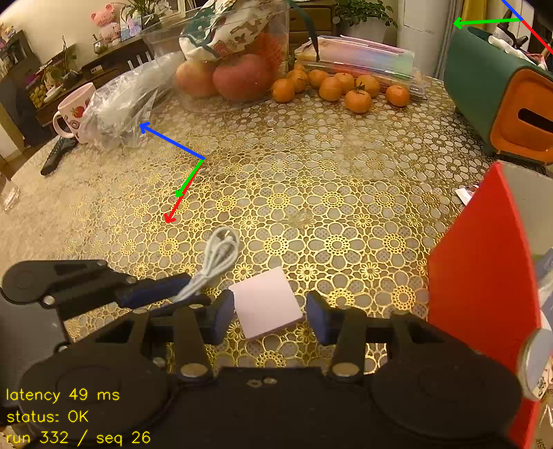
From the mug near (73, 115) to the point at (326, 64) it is 0.436 m.
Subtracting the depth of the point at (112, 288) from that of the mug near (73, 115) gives 0.171 m.
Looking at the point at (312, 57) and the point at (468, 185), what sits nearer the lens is the point at (468, 185).
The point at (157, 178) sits 0.275 m from the camera.
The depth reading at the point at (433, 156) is 0.243 m.
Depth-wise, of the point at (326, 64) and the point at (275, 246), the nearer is the point at (275, 246).
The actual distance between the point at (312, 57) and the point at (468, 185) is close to 0.287 m.
